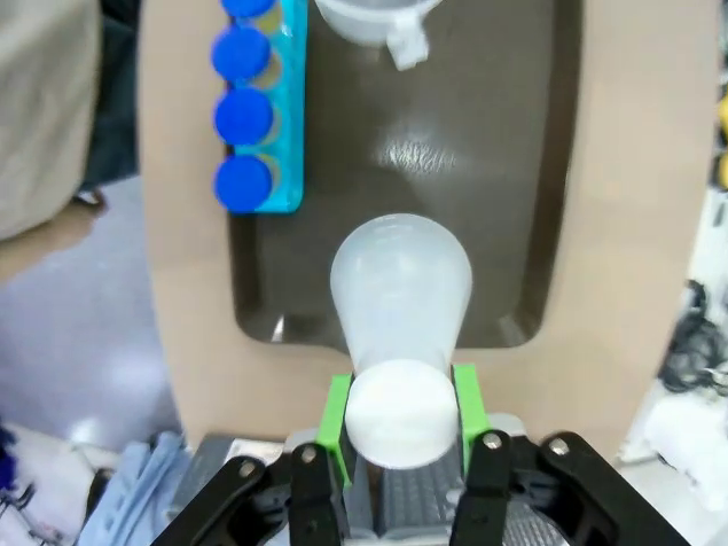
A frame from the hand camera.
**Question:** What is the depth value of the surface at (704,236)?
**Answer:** Estimated at 51.5 cm.

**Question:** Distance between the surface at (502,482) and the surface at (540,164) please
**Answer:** The distance is about 32.1 cm.

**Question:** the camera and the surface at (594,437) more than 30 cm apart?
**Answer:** yes

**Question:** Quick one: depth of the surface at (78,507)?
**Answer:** Maybe 194.1 cm.

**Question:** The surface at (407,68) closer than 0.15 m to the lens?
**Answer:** no

